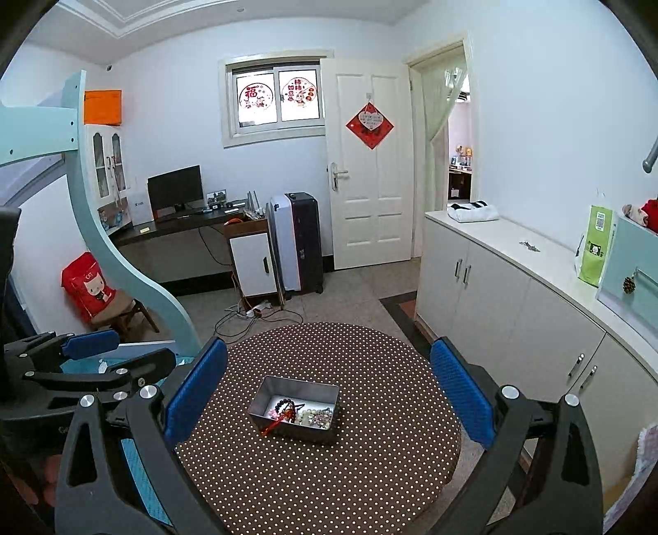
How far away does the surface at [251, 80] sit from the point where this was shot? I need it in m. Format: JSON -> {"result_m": 1.69}
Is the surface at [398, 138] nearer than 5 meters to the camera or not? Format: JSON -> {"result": true}
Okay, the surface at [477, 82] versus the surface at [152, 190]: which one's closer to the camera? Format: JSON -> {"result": "surface at [477, 82]"}
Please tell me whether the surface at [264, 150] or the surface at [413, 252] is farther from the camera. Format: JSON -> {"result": "surface at [413, 252]"}
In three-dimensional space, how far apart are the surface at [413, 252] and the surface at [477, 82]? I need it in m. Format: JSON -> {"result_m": 1.73}
